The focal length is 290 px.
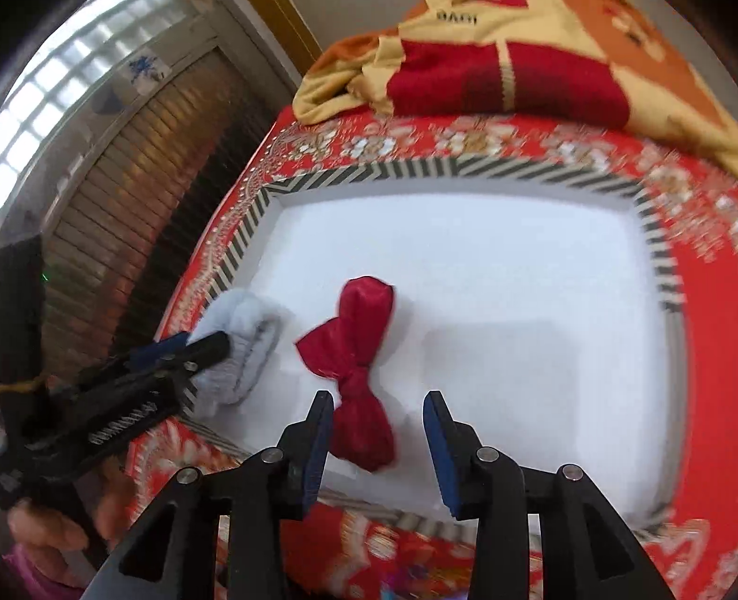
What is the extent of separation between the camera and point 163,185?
36.3 cm

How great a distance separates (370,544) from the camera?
130mm

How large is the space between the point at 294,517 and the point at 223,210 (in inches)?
15.21

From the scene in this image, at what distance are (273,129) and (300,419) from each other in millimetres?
462

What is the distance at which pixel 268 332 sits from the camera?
205 millimetres

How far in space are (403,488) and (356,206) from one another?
0.219 meters

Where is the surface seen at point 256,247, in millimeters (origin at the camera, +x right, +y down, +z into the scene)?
(-106, -51, 258)

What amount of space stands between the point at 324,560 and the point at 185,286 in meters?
0.328

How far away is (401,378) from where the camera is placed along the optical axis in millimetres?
170

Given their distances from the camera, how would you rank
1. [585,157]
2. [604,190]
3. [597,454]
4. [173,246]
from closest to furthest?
[597,454] → [604,190] → [585,157] → [173,246]

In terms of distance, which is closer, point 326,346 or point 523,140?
point 326,346

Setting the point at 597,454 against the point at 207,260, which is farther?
the point at 207,260

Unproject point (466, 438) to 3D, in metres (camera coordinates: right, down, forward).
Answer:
(0.031, 0.043, 0.080)

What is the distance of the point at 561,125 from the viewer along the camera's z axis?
0.216 meters

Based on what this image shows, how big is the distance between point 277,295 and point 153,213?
12.98 inches

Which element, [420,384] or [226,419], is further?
[226,419]

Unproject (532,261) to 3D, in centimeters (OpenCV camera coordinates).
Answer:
(10.8, -2.7, 17.0)

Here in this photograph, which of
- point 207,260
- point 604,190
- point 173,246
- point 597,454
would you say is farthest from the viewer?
point 173,246

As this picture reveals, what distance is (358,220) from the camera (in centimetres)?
23.8

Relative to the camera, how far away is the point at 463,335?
0.167 m

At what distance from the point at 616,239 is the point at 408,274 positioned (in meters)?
0.164

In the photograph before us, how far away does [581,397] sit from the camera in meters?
0.125

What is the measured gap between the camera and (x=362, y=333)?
16.1cm
